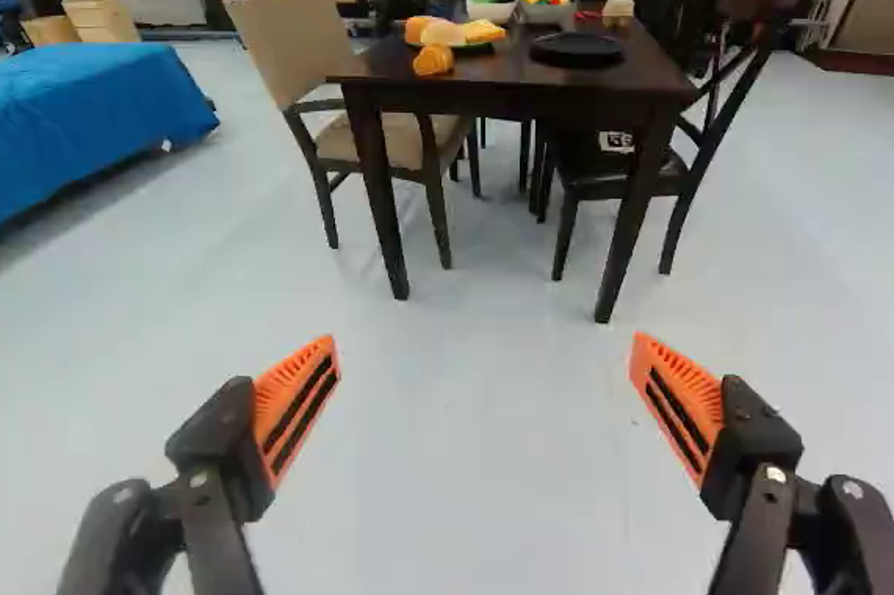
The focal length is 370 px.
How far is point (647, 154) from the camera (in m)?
0.855
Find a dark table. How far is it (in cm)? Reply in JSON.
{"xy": [509, 71], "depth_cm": 84.8}
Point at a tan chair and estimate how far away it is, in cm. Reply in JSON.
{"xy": [295, 36], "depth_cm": 108.4}
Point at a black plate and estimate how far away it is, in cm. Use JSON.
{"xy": [576, 49], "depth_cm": 93.7}
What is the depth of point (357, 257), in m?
1.474
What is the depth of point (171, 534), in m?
0.103
